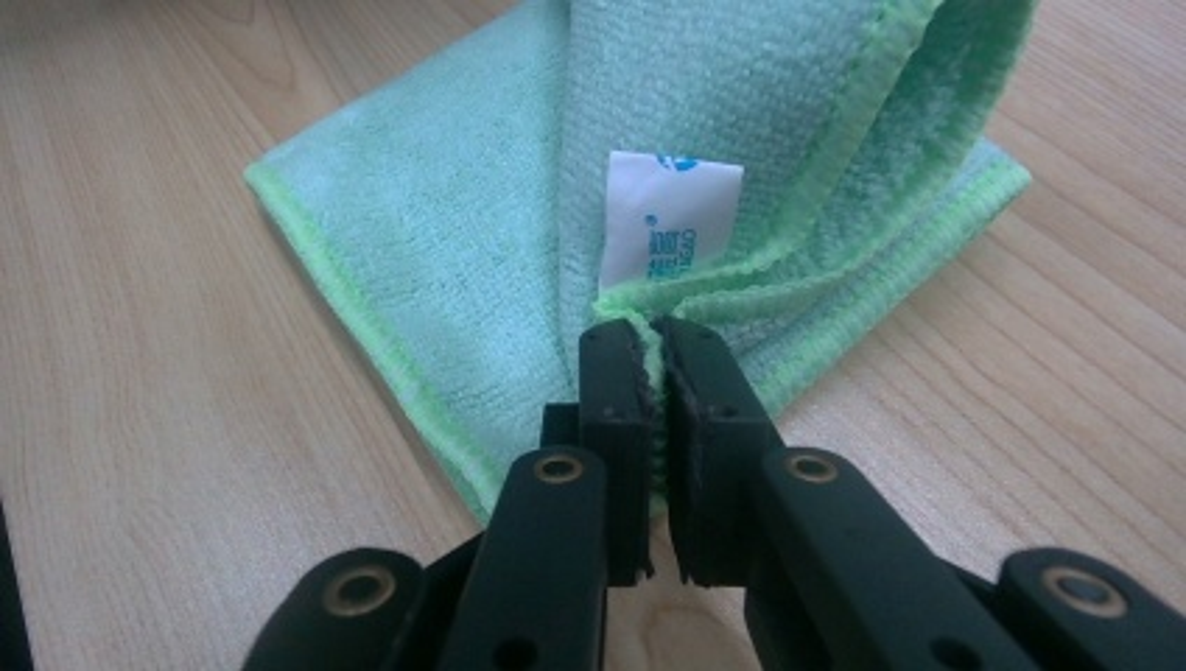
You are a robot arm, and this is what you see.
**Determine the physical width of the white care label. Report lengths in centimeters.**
2.0 centimeters

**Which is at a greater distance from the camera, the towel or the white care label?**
The towel

